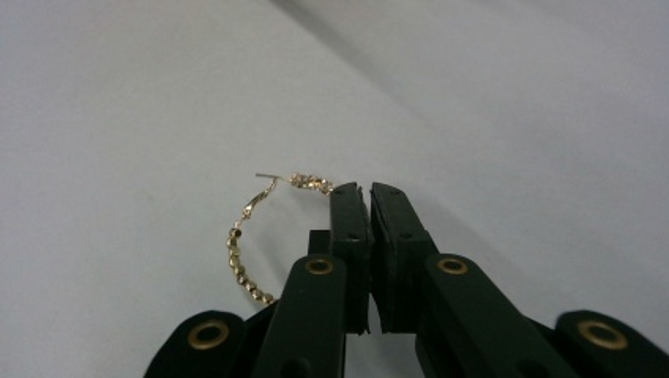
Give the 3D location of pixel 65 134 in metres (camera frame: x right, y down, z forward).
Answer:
(-0.116, -0.023, 0.148)

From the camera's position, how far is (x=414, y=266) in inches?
2.93

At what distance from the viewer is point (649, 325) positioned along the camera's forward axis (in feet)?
0.311

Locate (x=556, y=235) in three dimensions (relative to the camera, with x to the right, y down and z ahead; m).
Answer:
(0.071, 0.015, 0.108)

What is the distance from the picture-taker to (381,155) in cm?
12.8

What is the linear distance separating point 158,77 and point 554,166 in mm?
169

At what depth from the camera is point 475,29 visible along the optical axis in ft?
0.500

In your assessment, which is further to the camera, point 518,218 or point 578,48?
point 578,48

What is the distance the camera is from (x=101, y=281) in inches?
4.55

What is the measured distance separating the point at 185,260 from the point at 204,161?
40 mm

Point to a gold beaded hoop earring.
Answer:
[237,252]

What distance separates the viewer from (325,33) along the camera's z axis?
6.32 inches

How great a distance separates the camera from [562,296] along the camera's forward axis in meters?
0.100

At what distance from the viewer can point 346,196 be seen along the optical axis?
95 millimetres

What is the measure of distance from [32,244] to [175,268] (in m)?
0.058

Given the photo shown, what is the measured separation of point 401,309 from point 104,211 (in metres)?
0.115

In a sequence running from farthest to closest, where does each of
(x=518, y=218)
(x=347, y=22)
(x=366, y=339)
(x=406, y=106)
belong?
(x=347, y=22), (x=406, y=106), (x=518, y=218), (x=366, y=339)
